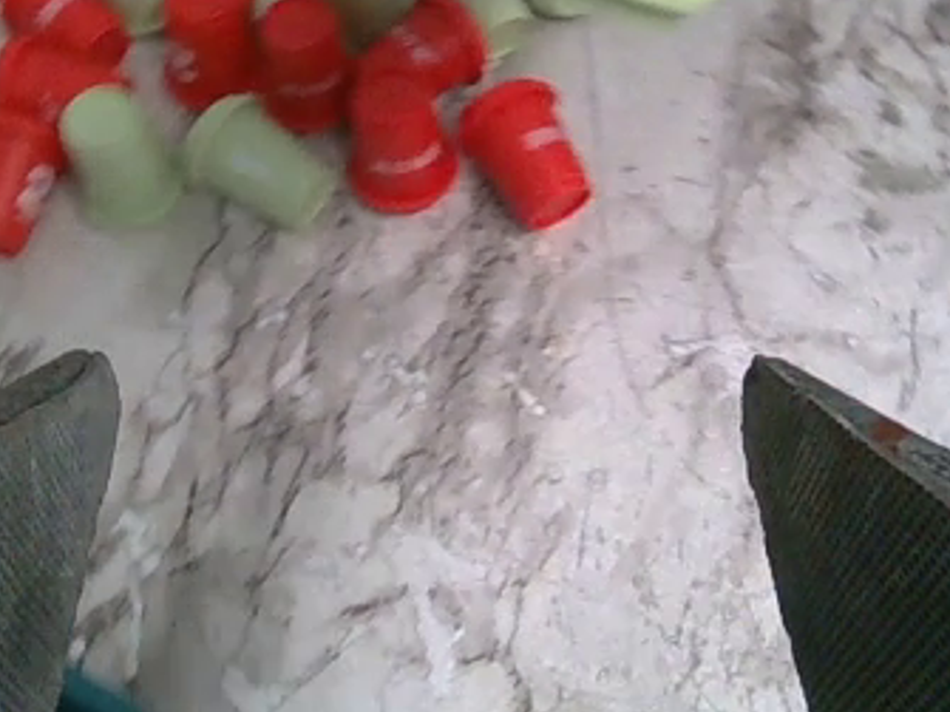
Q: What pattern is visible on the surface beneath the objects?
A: The surface has a marble-like pattern of dark veins on a pale background.
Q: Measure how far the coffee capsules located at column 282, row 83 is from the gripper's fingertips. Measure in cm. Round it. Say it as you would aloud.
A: twenty-four centimetres
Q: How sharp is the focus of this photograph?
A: Somewhat blurry
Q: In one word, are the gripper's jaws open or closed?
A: Open
